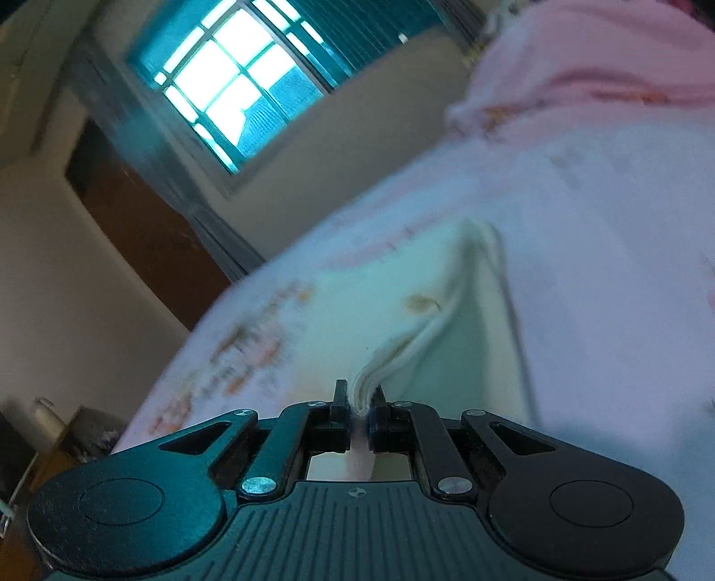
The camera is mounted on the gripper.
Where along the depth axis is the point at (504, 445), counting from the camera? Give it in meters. 0.068 m
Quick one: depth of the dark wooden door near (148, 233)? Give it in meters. 2.123 m
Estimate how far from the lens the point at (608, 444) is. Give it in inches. 4.3 in
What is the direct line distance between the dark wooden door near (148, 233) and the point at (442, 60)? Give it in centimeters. 227.9 cm
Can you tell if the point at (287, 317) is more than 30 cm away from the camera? Yes
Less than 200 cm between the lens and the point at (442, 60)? Yes
